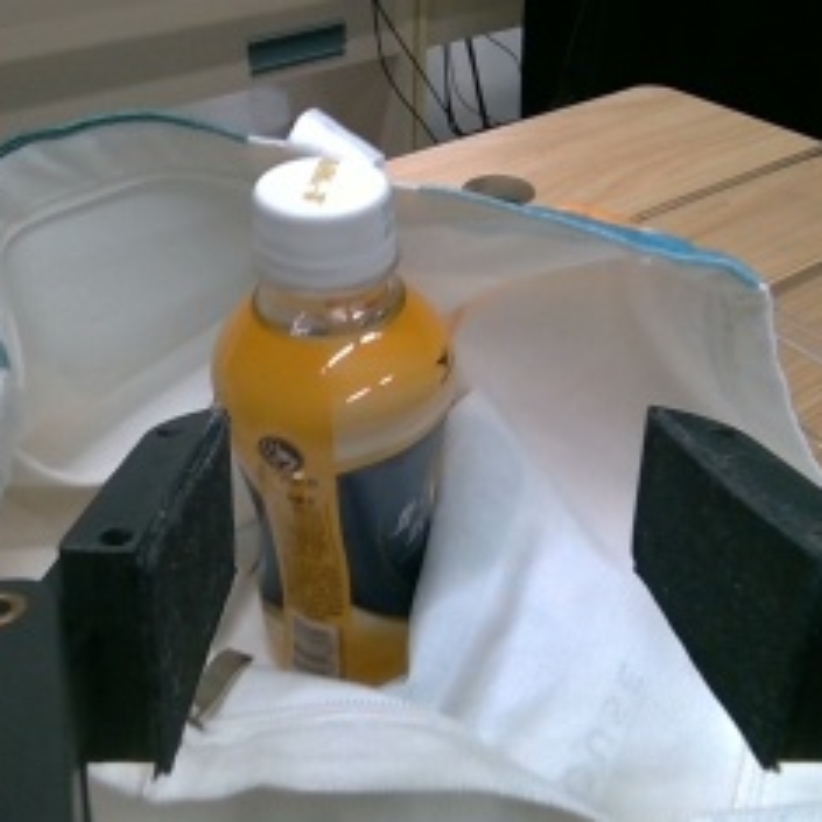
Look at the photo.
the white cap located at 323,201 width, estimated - 2.9 cm
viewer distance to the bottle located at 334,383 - 16.6 cm
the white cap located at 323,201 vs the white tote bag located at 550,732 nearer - The white cap
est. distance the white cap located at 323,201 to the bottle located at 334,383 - 3.9 cm
